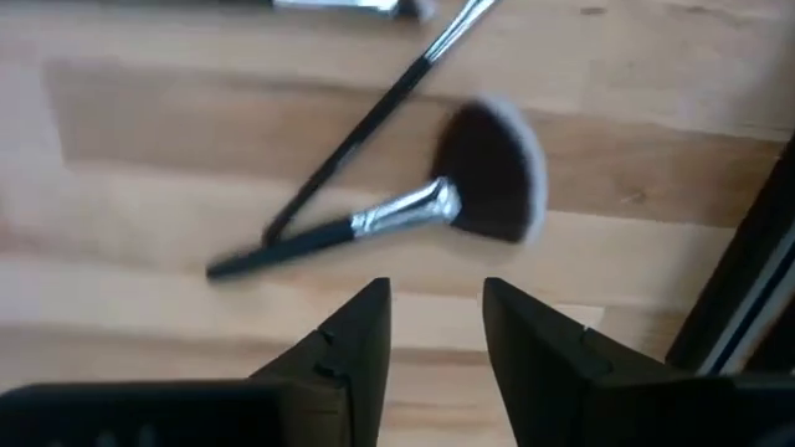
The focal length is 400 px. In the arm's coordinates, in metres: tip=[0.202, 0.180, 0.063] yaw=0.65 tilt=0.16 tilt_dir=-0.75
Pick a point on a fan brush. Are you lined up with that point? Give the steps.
Fan brush: at (372, 224)
Going straight down, the gripper lands at: (424, 188)
Gap right in the image ≈ -0.022 m
Gap up in the image ≈ -0.014 m
Image right, in the arm's axes = (cos(yaw), sin(yaw)) = (cos(0.65), sin(0.65)) = (0.796, 0.605)
Image up, in the arm's axes = (-sin(yaw), cos(yaw)) = (-0.605, 0.796)
Move = gap right × image right + gap up × image up = -0.022 × (0.796, 0.605) + (-0.014) × (-0.605, 0.796) = (-0.009, -0.024) m
New position = tip + move = (0.202, 0.180) + (-0.009, -0.024) = (0.193, 0.156) m
Distance to move = √((-0.009)² + (-0.024)²) = 0.026 m
Lined up (within 0.02 m)? 0.026 ≥ 0.02, so no
